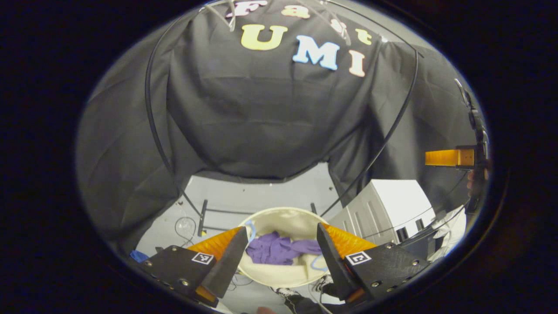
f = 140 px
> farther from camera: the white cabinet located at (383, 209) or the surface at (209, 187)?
The surface at (209, 187) lies farther out.
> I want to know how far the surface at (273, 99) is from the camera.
Close to 86.4 cm.
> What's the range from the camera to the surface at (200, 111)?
Its depth is about 85.2 cm.
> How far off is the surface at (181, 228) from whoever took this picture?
Approximately 73.7 cm.
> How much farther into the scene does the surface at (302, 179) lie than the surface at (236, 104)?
It's 56.4 cm farther away.
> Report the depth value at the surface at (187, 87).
Roughly 69.1 cm.
